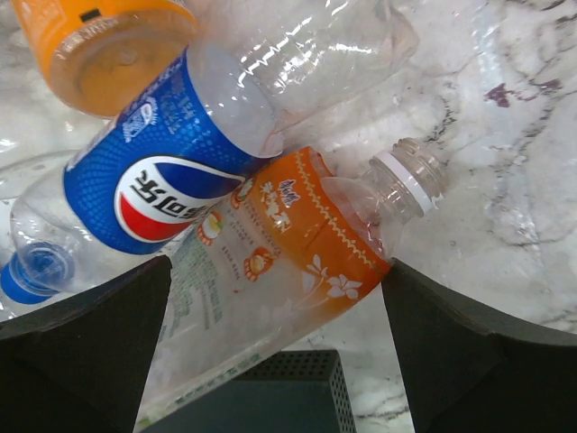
Which way should the orange-tinted bottle at (99,50) slide to get farther from the centre of the photo, left or right?
Answer:
left
Which side of centre, right or left, is the only one the orange label at (49,22) is absent from?
Answer:
right
